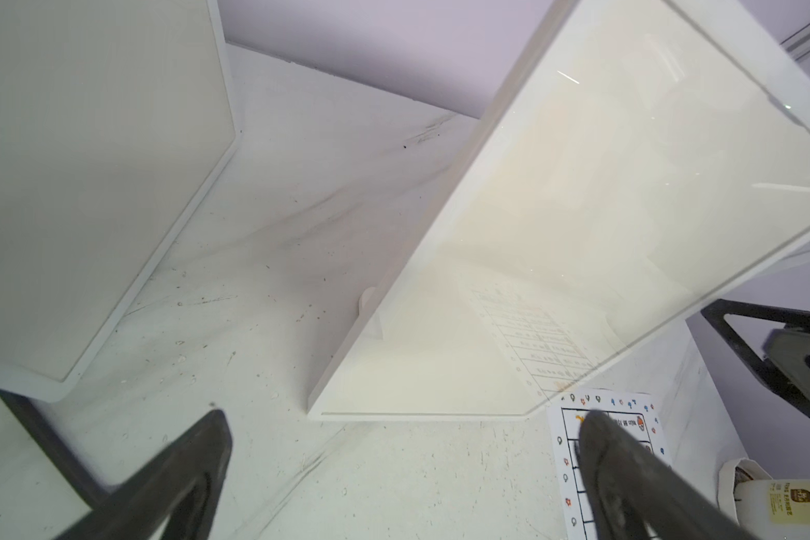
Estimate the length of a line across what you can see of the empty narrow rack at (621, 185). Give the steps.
Real span ≈ 30.5 cm
Edges: (360, 419), (772, 37)
Span in the image = √((772 - 360)² + (419 - 37)²) = 562 px
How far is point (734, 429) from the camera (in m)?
0.543
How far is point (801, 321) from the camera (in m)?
0.264
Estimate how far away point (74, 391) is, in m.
0.214
